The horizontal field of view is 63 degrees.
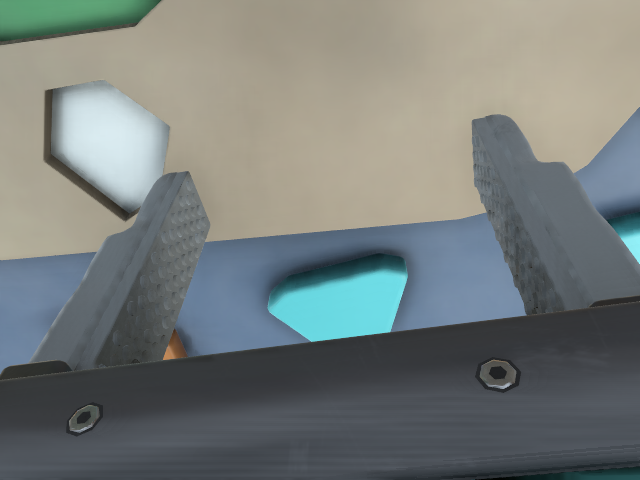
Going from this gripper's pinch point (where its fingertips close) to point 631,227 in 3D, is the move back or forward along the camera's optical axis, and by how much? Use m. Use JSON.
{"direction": "forward", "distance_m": 0.073}

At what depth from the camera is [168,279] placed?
12.7 centimetres

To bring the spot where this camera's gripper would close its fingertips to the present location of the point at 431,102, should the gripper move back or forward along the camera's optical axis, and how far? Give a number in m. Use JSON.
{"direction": "forward", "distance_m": 0.022}

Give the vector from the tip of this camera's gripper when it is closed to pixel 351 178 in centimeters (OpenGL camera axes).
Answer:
(0.8, 0.4, -4.0)

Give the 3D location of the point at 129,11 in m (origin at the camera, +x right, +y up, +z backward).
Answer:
(-0.060, 0.073, -0.167)

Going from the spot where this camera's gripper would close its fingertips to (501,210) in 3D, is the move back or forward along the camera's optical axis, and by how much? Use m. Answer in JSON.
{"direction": "back", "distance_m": 0.037}

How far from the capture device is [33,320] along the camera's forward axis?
11.32 inches

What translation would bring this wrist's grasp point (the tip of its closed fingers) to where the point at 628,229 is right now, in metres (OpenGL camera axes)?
(0.129, -0.014, -0.073)

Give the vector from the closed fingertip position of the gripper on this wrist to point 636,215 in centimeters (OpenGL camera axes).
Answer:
(13.5, -0.8, -7.8)

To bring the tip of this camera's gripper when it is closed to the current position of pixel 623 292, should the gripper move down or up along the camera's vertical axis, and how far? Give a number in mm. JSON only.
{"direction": "down", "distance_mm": 27}

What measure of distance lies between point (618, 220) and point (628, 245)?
0.47 inches

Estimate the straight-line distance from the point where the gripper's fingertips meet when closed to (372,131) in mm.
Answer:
38

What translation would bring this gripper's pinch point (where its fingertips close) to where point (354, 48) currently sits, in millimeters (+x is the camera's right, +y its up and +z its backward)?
(8, 42, -13)

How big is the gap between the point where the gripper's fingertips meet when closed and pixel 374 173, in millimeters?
42

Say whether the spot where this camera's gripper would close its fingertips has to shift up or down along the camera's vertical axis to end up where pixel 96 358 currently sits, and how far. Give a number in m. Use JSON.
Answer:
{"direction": "down", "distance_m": 0.040}

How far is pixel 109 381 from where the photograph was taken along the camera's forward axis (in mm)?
70

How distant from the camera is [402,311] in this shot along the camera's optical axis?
272 millimetres

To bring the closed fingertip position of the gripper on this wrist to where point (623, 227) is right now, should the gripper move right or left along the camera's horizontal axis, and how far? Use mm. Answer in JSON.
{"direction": "right", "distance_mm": 128}
